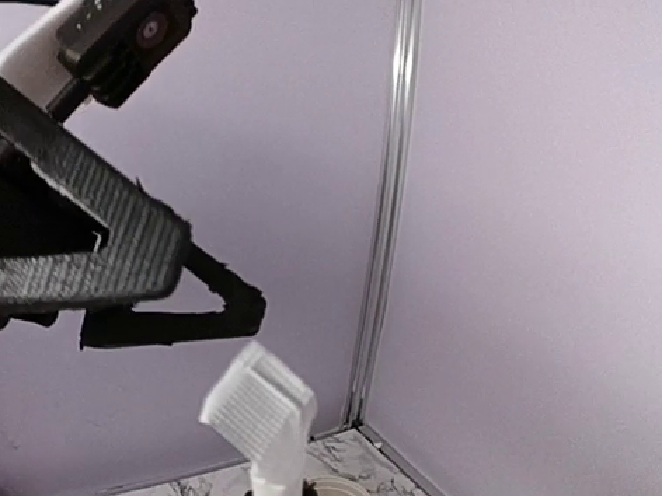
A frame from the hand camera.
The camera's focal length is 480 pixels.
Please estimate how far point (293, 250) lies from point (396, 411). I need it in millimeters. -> Around 357 mm
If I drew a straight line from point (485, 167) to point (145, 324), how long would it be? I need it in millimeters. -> Around 580 mm
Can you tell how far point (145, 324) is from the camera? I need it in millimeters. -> Around 181 mm
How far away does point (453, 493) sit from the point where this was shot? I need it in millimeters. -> Around 728 mm
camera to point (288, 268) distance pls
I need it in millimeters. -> Around 762 mm
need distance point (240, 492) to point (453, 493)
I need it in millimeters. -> Around 355 mm
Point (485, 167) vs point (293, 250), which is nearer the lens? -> Point (485, 167)
